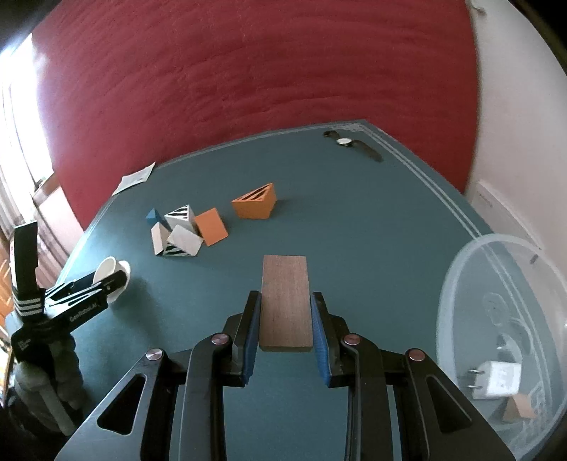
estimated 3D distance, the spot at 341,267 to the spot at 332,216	7.7 centimetres
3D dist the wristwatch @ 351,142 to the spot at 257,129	27.3 centimetres
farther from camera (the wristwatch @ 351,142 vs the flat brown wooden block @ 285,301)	The wristwatch
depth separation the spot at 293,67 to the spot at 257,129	11.1 centimetres
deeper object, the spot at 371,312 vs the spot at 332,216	The spot at 332,216
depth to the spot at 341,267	20.5 centimetres
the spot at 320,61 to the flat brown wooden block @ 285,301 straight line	58.1 centimetres
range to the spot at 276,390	13.4 centimetres
